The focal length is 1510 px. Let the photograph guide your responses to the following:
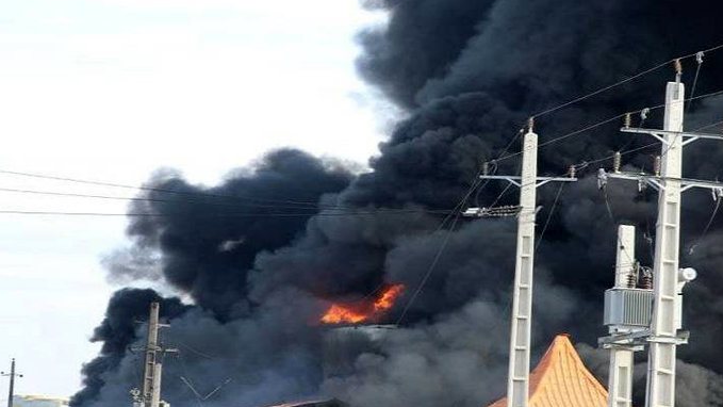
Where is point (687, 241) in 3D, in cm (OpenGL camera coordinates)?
(1472, -171, -6755)

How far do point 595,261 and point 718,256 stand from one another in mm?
7691

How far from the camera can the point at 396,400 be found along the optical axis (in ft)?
209

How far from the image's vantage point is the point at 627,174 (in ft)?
104

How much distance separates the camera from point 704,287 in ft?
219

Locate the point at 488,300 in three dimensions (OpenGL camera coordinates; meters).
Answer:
(6.02, -4.63, -71.40)

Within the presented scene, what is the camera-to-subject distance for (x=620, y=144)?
76482 millimetres

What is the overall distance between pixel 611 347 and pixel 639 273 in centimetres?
227

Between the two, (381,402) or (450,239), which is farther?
(450,239)

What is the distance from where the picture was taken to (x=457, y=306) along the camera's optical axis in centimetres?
7444

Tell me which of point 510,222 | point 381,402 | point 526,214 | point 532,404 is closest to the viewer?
point 526,214

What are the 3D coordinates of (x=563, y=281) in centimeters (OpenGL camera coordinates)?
(996, -385, -7383)

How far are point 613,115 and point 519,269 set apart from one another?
41.3 meters

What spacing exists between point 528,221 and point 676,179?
6611mm

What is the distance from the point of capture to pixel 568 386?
45.1 m

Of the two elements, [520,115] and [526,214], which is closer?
[526,214]

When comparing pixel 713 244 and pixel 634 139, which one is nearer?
pixel 713 244

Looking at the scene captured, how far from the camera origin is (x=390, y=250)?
79.3 metres

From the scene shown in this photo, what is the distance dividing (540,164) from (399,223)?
8398 millimetres

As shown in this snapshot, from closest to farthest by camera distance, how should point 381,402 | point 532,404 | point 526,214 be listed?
point 526,214, point 532,404, point 381,402

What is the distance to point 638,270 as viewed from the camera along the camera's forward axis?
32.2m

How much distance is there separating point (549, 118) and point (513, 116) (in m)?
1.91

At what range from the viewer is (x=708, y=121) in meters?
66.6
